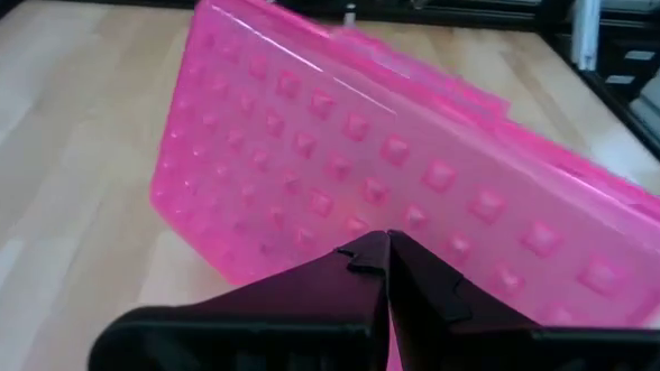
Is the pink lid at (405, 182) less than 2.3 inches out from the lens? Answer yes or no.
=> No.
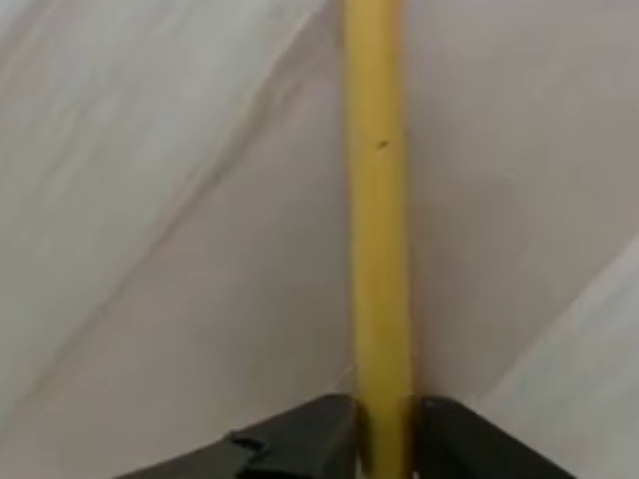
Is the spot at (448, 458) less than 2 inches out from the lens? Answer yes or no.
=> No.
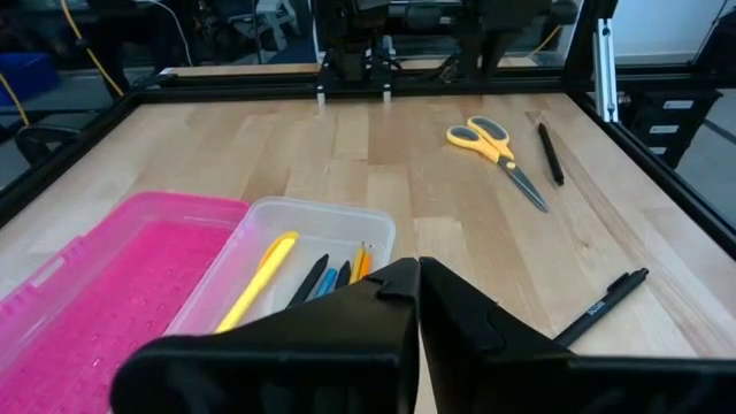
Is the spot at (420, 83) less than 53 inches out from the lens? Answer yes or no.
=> Yes.
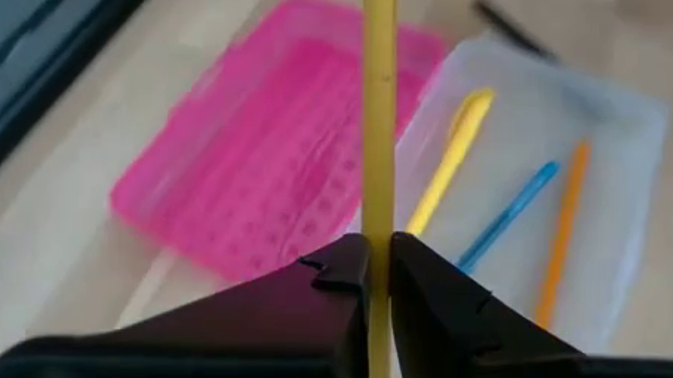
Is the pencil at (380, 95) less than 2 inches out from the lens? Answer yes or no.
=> No.
